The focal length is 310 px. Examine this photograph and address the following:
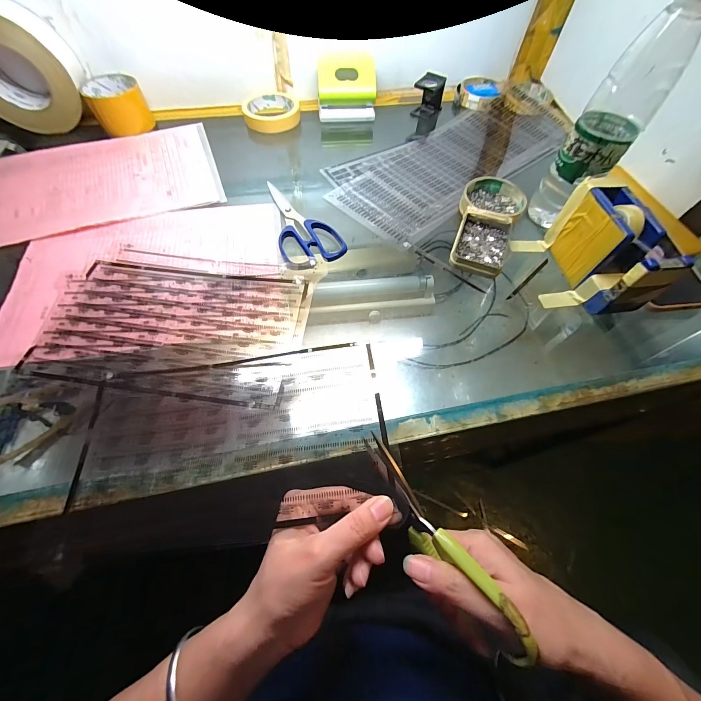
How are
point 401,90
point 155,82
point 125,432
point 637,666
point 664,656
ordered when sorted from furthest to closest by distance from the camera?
point 664,656 > point 401,90 > point 155,82 > point 125,432 > point 637,666

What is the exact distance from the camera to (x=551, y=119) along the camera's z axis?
561mm

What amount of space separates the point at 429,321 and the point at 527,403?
27.2 centimetres

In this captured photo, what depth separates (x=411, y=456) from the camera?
0.993 m

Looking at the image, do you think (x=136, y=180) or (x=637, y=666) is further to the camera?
(x=136, y=180)

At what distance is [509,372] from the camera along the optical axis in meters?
0.504

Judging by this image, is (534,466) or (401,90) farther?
(534,466)

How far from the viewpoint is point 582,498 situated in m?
0.927

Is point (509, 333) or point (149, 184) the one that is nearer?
point (149, 184)

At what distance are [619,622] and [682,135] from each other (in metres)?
1.139

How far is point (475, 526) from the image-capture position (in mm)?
936

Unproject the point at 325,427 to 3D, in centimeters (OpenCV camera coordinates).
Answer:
(-2.1, 6.3, 25.3)

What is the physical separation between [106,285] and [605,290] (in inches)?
21.65

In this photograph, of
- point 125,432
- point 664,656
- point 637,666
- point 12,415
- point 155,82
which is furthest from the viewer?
point 664,656

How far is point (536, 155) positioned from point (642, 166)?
5.75 inches

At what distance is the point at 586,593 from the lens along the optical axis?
879 mm

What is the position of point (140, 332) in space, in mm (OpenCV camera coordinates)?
(-220, -19, 322)

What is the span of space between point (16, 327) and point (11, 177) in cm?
29.0

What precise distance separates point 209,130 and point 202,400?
22.06 inches

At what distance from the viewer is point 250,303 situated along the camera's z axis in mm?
342

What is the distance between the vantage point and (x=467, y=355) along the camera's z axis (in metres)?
0.514

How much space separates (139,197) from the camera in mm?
429

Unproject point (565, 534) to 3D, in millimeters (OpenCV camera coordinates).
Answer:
(654, 561, 936)
